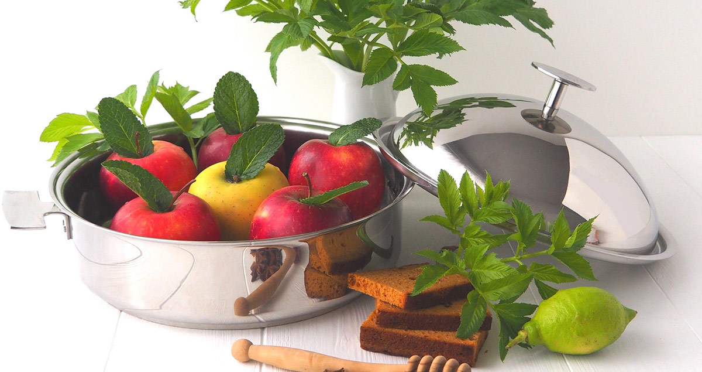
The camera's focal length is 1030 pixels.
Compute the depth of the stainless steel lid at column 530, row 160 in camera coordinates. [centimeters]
approx. 75.7 centimeters
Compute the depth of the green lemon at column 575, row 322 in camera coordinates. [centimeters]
approx. 67.3 centimeters
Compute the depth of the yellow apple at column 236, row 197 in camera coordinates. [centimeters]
approx. 75.1 centimeters
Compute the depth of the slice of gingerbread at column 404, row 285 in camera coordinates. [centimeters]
approx. 70.1 centimeters
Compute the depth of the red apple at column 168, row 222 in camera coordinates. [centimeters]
approx. 70.4 centimeters
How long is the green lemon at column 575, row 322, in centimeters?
approx. 8.5 centimeters
